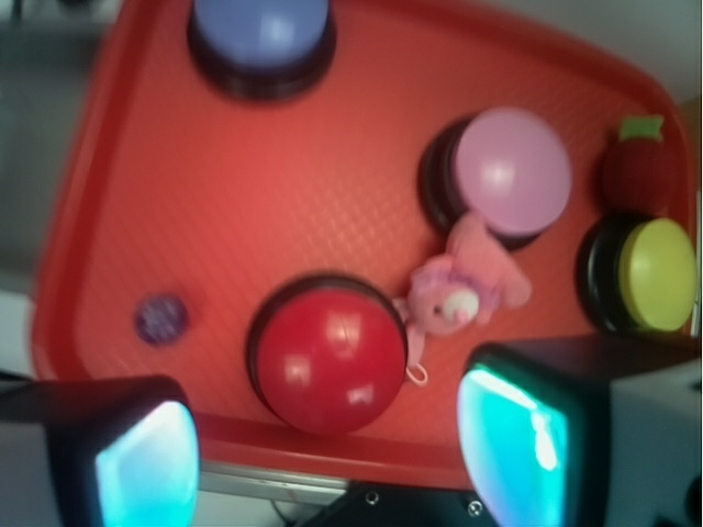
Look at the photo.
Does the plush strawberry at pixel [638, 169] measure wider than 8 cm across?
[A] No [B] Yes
A
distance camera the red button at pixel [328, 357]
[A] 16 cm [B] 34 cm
A
